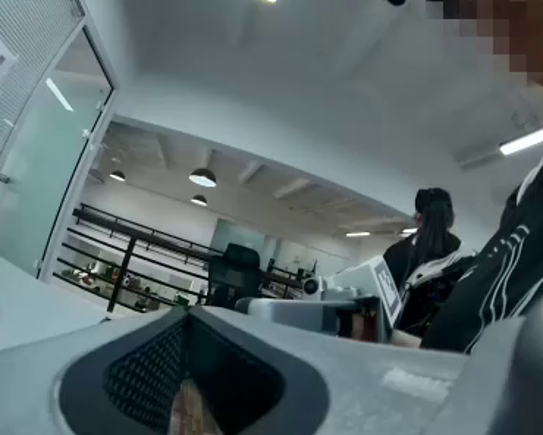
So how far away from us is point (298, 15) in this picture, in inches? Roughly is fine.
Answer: The camera is 76in from point (298, 15).
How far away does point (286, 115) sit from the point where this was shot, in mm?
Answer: 2540mm.
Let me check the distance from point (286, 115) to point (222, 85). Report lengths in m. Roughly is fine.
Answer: Around 0.84m.
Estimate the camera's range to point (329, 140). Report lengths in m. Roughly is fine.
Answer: Maybe 2.70m.
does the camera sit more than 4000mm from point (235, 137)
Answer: nope
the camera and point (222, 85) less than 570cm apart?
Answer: yep
